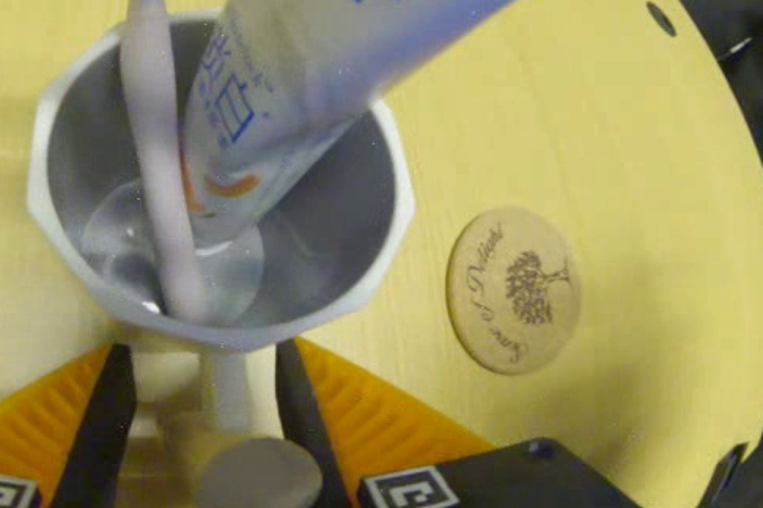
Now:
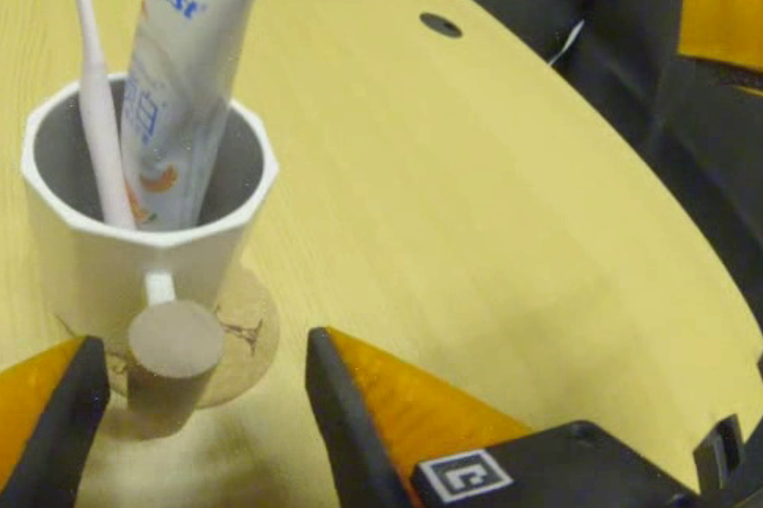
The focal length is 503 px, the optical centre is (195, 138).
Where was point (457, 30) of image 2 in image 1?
[672, 27]
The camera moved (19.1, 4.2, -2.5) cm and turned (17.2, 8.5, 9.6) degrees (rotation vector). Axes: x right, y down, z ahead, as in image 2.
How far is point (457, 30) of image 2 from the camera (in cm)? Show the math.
In image 1: (672, 27)
Lens distortion: too large to triangulate
Estimated depth ≈ 55.2 cm
